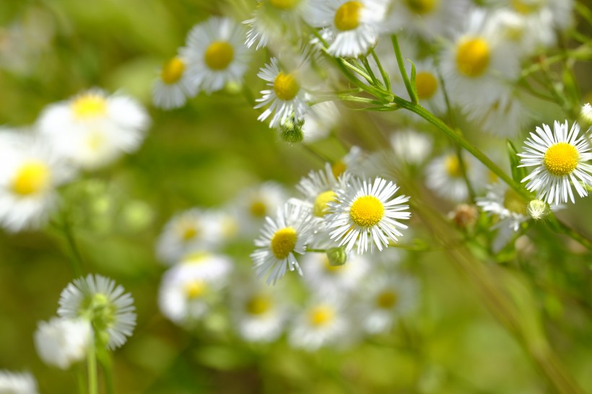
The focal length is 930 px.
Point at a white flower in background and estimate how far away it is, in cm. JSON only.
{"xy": [94, 128], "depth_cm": 18.9}
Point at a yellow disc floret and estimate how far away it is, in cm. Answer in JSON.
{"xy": [473, 57], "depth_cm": 16.0}
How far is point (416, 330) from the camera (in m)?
0.189
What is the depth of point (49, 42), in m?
0.222
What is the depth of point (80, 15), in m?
0.237
